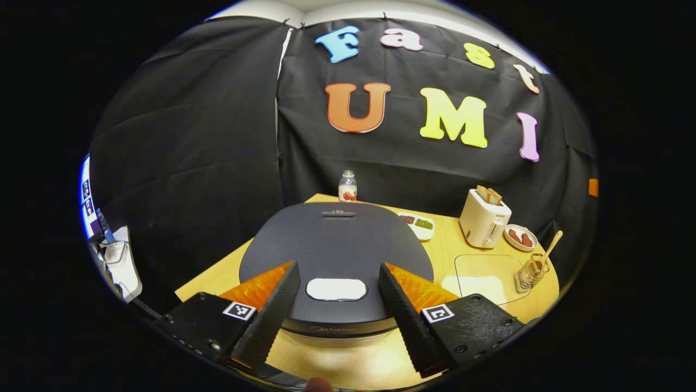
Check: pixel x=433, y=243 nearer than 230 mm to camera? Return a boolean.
False
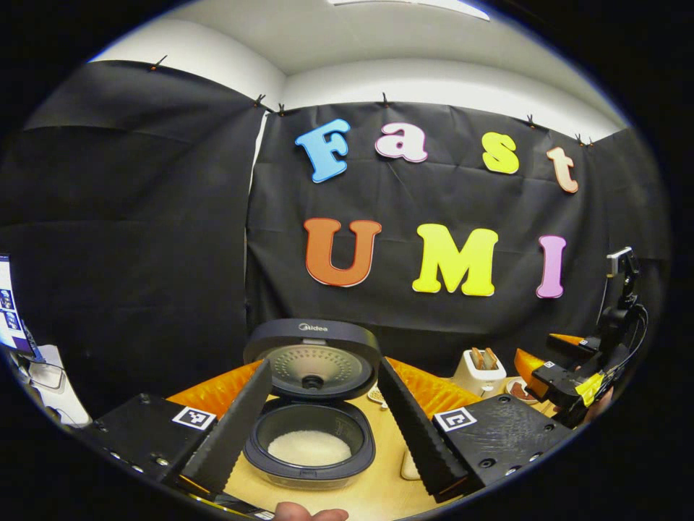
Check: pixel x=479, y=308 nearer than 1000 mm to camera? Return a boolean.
True
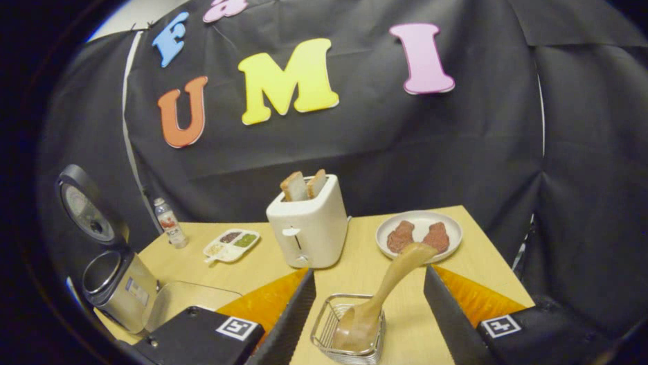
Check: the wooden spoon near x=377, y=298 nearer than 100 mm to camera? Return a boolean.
False
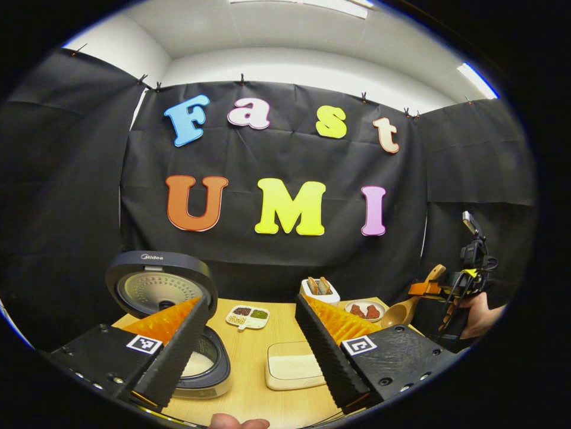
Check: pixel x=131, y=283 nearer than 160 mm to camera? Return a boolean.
False
